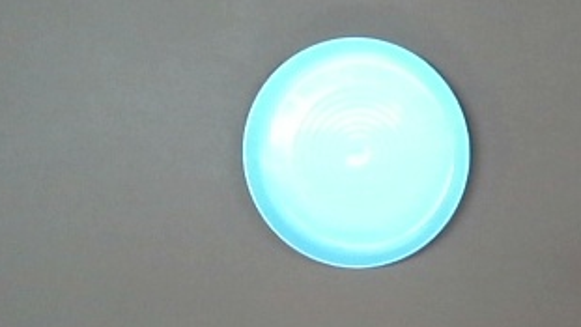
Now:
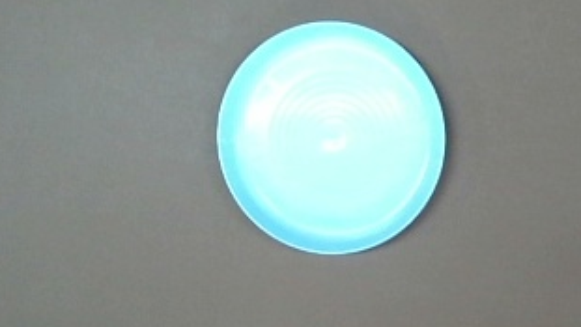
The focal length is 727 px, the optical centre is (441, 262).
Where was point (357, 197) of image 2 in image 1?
[382, 210]
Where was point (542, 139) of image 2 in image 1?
[565, 148]
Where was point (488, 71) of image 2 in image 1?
[510, 83]
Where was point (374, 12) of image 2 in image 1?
[396, 27]
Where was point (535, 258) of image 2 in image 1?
[560, 267]
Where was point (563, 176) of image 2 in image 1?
out of view
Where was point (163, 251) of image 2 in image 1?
[190, 268]
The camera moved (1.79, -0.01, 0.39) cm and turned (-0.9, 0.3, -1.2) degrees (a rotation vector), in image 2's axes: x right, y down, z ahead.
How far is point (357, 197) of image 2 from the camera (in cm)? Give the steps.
Same point in image 1: (382, 210)
Lens distortion: small
Corrected for the turn = (382, 210) rotated by (0.9, -0.3, 1.2) degrees = (379, 197)
Parallax in x = 379 - 357 = 22 px
Pixels from centre = 379 - 441 = -62 px
Depth = (focal length × move right - pixels from centre × move ahead) / parallax = (727 × 1.79 - (-62) × 0.39) / 22 = (1301.33 - (-24.18)) / 22 = 1325.51 / 22 = 60.3 cm
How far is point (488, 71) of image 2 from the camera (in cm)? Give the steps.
Same point in image 1: (510, 83)
Lens distortion: small
Corrected for the turn = (510, 83) rotated by (0.9, -0.3, 1.2) degrees = (510, 72)
Parallax in x = 510 - 488 = 22 px
Pixels from centre = 510 - 441 = 69 px
Depth = (focal length × move right - pixels from centre × move ahead) / parallax = (727 × 1.79 - 69 × 0.39) / 22 = (1301.33 - 26.91) / 22 = 1274.42 / 22 = 57.9 cm
